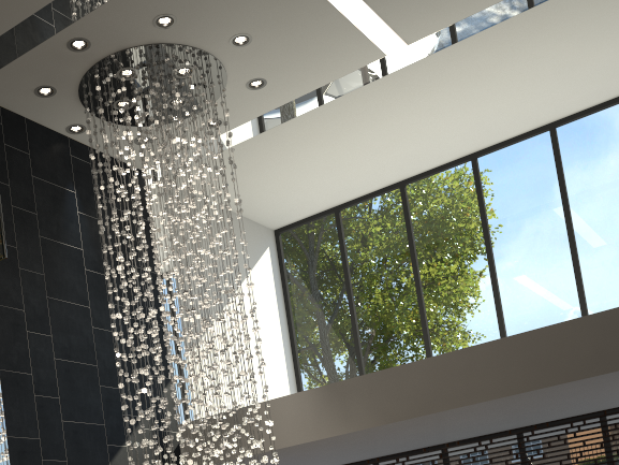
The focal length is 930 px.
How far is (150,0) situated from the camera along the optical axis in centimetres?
763

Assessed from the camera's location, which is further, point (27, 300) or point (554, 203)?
point (554, 203)

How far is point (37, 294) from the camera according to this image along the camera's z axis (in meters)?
8.08

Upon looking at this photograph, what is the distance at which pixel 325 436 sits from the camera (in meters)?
8.70

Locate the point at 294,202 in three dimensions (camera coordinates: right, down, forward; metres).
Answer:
(-0.19, -0.33, 11.63)

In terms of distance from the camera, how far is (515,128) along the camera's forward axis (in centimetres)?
1084

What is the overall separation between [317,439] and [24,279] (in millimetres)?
3062

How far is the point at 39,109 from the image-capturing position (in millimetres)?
8680

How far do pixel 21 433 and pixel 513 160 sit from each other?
247 inches

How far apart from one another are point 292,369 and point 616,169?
4.20 metres

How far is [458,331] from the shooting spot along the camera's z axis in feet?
35.4

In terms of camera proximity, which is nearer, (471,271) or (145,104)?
(145,104)

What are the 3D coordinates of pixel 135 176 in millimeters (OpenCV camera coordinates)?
(-1400, -440, 7789)

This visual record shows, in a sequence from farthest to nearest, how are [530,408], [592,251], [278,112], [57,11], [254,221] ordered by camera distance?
1. [254,221]
2. [592,251]
3. [278,112]
4. [530,408]
5. [57,11]

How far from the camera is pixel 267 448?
898 cm

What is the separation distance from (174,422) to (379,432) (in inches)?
81.4

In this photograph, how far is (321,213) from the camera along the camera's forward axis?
12044 mm

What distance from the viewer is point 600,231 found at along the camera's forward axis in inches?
406

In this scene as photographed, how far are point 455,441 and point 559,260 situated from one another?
2196mm

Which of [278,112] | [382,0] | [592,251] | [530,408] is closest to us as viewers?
[382,0]

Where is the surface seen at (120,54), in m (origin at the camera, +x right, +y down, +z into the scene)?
(-1.55, -1.40, 8.16)

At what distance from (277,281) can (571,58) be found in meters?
4.21

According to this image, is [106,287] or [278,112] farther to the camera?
[278,112]
